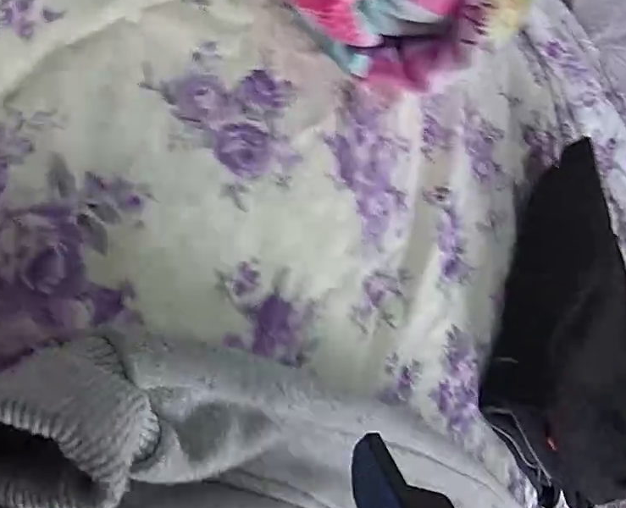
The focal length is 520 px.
The estimated depth of the surface at column 177, row 199 from the camera is 14.3 cm.
Checking the surface at column 61, row 33 against the surface at column 385, row 300, the one with less depth is the surface at column 61, row 33.
The surface at column 611, row 390 appears at a camera distance of 38.2 cm.
In camera coordinates, the surface at column 196, row 80 has a depth of 15.4 cm.
Seen from the camera, of the surface at column 111, row 223 and the surface at column 574, row 398 the further one is the surface at column 574, row 398.
